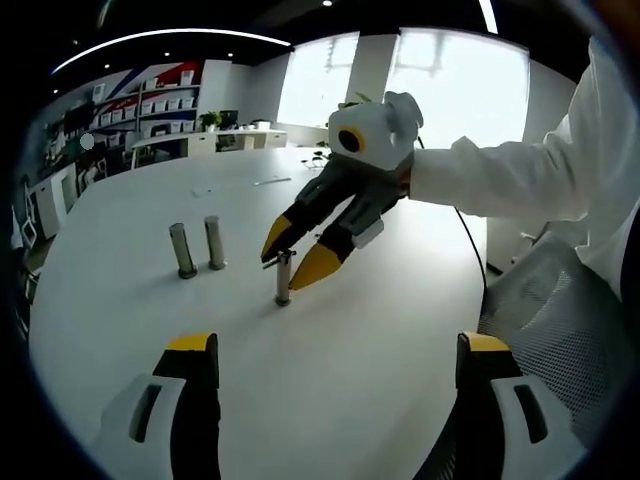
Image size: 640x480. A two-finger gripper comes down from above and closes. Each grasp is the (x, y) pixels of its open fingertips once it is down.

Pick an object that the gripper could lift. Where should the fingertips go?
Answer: [[199, 241], [229, 241]]

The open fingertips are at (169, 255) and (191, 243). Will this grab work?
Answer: Yes

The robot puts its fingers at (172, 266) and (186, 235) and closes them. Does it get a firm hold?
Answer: Yes

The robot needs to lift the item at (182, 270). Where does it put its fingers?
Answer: [[167, 251], [195, 247]]

